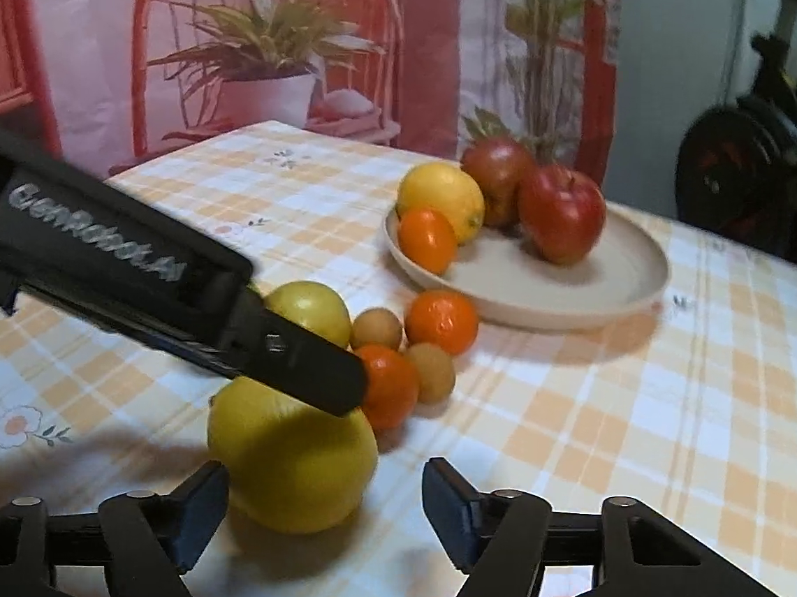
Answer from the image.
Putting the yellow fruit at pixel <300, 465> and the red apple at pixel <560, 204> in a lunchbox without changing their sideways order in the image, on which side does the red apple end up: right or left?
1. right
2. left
1

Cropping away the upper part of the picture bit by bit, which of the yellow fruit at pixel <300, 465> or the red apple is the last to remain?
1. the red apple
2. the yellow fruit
2

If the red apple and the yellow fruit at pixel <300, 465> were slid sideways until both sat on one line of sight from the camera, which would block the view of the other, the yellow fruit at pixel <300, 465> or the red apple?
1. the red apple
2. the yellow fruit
2

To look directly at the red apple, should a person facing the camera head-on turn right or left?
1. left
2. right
1

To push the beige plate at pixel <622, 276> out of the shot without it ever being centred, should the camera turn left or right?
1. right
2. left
2

